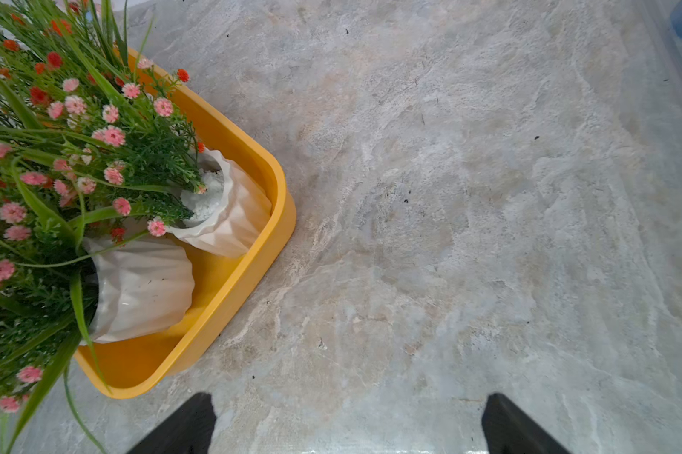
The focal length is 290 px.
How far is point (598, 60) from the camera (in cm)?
34.3
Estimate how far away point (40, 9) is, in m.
0.223
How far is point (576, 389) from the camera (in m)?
0.269
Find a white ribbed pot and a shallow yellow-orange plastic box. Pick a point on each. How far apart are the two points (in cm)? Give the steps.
White ribbed pot: at (226, 233), depth: about 29.2 cm
Shallow yellow-orange plastic box: at (135, 361), depth: about 31.3 cm
Offset across the image: about 16.9 cm
Depth offset = 31.3 - 29.2 = 2.1 cm
Total distance = sqrt(offset across the image^2 + depth offset^2) = sqrt(16.9^2 + 2.1^2) = 17.0 cm
